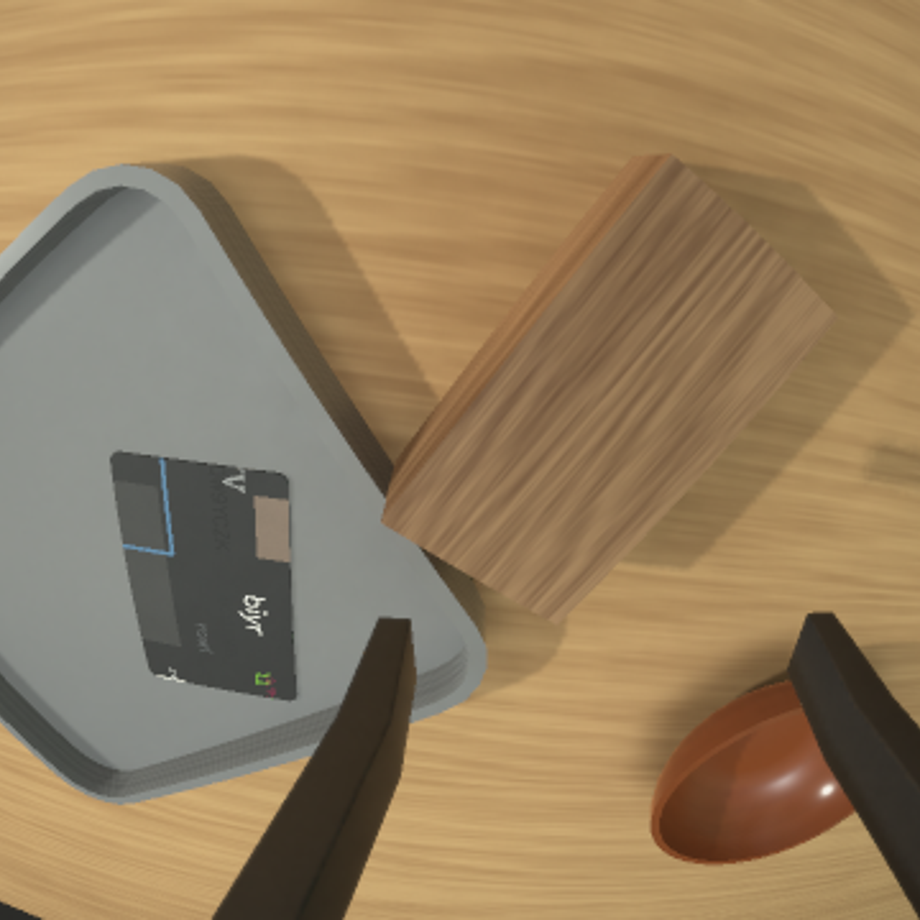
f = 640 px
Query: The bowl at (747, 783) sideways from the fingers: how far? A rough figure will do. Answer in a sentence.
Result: The lateral move that lines the hand up with the bowl is 3 inches right.
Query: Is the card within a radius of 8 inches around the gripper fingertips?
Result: yes
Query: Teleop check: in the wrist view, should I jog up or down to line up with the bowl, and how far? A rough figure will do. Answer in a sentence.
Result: According to the wrist camera, the bowl sits relative to the claw's center line at 6 inches down.
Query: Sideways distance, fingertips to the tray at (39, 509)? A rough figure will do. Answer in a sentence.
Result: The TCP must translate sideways to align with the tray, by 6 inches left.
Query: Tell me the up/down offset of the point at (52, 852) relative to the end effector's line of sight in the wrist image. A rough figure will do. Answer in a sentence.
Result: The up/down move of the end effector in its own frame that lines it up with the point at (52, 852) is 11 inches down.
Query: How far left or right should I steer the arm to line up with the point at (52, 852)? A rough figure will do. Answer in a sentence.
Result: Lining my fingers up with the point at (52, 852) takes a sideways move of 11 inches left.
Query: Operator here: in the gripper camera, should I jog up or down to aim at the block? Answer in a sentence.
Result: In the camera picture, the vertical way to aim at the block is up.
